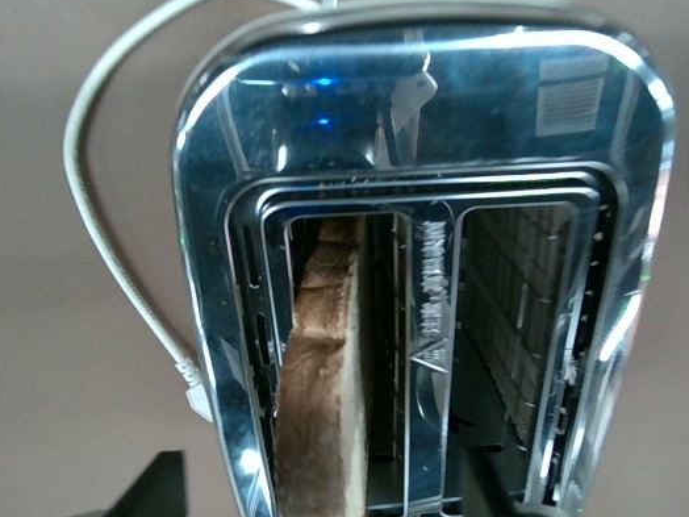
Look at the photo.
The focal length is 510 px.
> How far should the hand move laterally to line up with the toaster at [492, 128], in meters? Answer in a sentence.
The left/right displacement of the toaster at [492, 128] relative to the tool tip is 0.047 meters to the right.
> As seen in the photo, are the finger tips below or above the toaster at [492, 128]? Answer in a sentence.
The finger tips appear below the toaster at [492, 128] in the photo.
